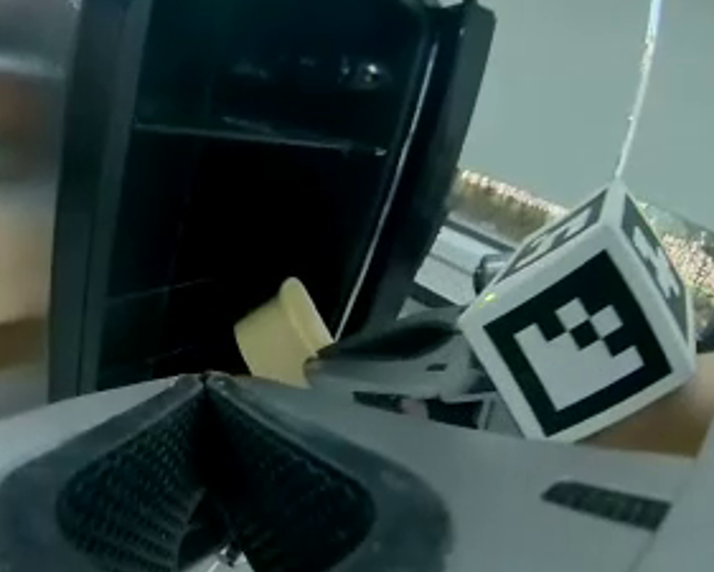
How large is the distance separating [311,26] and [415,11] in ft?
0.368

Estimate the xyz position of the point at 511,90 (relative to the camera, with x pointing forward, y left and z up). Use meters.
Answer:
(2.000, -0.892, 0.969)

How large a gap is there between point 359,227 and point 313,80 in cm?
17.4

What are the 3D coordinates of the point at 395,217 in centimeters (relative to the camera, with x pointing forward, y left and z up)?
(44.8, -4.4, 7.5)

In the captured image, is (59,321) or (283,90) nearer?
(59,321)

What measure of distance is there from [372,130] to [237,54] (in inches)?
7.70

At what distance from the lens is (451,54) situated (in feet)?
1.233

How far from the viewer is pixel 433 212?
45.6 cm

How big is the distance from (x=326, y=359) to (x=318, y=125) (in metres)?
0.281

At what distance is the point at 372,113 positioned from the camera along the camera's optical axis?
1.330ft

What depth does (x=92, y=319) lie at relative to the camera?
0.188 meters

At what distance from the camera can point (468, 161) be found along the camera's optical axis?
2229 mm

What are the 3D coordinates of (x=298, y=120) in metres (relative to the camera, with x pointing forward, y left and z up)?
(0.419, 0.058, 0.188)

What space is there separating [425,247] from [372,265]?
0.067m

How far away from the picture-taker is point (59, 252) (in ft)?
0.508

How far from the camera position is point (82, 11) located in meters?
0.103

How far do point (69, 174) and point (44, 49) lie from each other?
0.246ft

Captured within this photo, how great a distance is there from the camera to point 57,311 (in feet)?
0.561

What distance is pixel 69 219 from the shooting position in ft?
0.490
